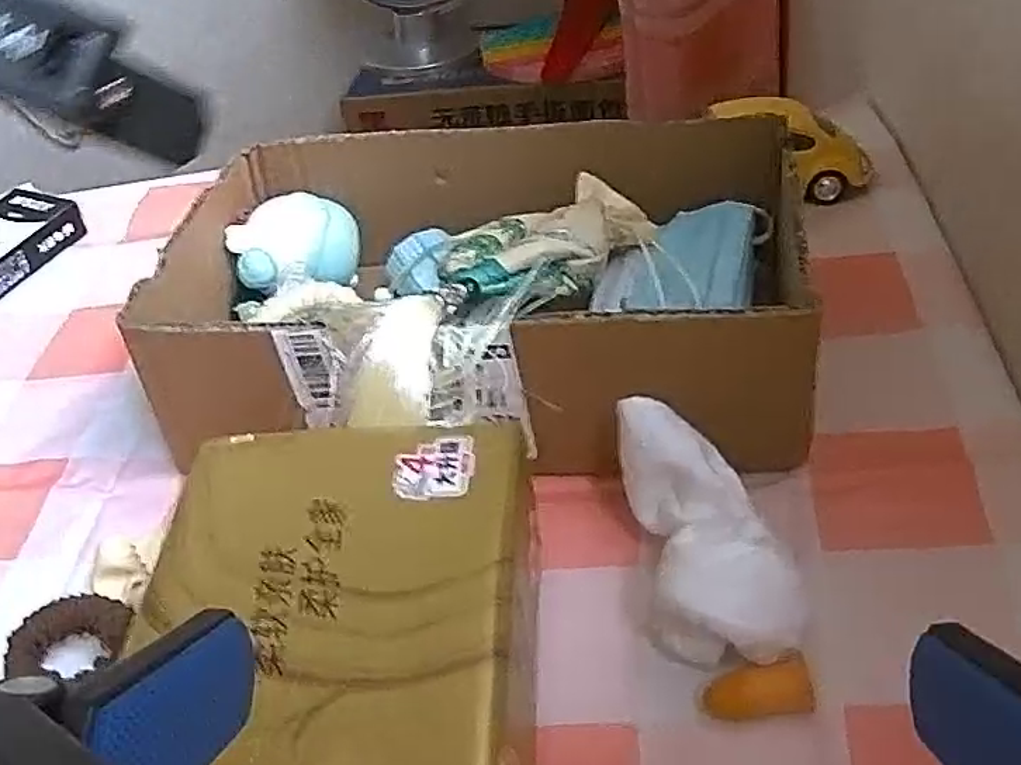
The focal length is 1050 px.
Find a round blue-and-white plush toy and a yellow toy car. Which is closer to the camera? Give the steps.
Round blue-and-white plush toy: pixel (297, 236), depth: about 40.0 cm
Yellow toy car: pixel (829, 159), depth: about 47.4 cm
Comparison: 40.0 < 47.4
Closer to the camera: round blue-and-white plush toy
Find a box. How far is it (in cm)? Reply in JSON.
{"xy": [24, 229], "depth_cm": 50.4}
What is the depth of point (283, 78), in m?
1.35
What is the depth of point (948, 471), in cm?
33.3
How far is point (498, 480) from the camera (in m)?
0.27
